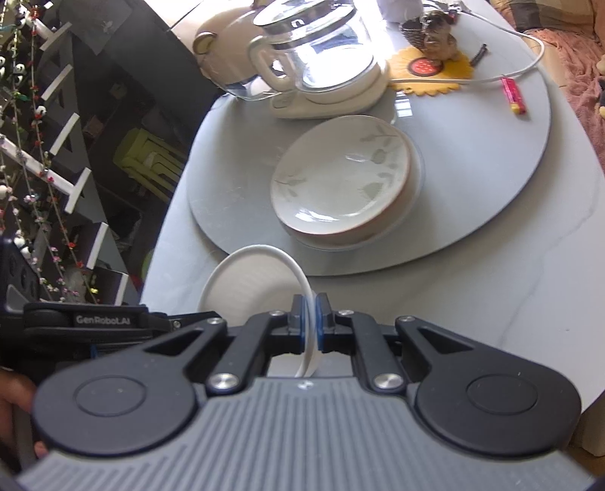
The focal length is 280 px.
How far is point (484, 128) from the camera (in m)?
0.32
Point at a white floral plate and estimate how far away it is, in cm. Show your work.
Location: (343, 173)
Edge pixels: (272, 205), (407, 145)
Apparent size = sqrt((407 - 272)**2 + (205 - 145)**2) = 148 px
Actual size ~ 18.3 cm
Distance = focal length * actual size / apparent size = 280 * 18.3 / 148 = 34.6 cm
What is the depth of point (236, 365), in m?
0.06
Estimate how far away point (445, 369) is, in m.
0.06
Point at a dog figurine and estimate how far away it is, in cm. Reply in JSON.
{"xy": [439, 43], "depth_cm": 35.8}
